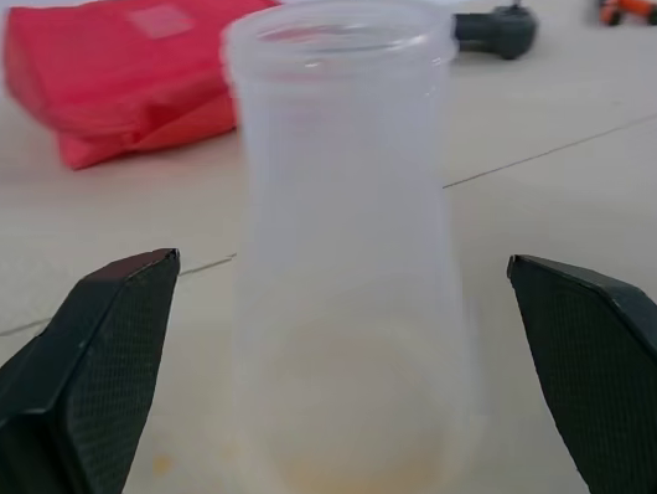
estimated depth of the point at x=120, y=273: 3 in
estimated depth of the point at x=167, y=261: 4 in
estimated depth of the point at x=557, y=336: 3 in
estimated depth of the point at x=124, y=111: 13 in
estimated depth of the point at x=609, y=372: 3 in
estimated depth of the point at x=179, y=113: 14 in
